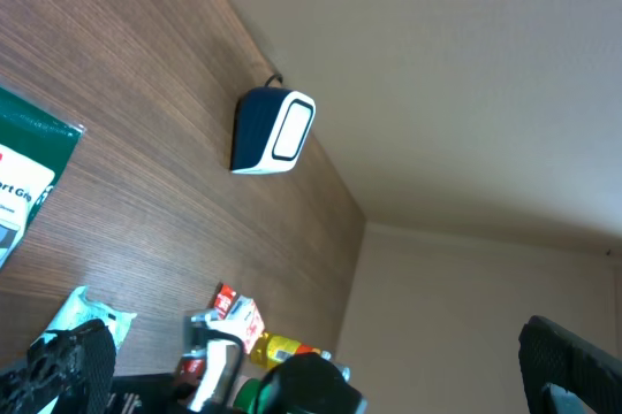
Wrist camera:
If the long green glove package near (16, 143) were mistakenly moved to exactly where the white barcode scanner near (274, 110) is, would it shift to the right or left?
right
Which direction, right or left, do you sweep the long green glove package near (16, 143) to get it closer to the gripper, as the camera sees it?
right
Would the white barcode scanner near (274, 110) need a longer hook than the long green glove package near (16, 143) to pull it in to the camera?
yes
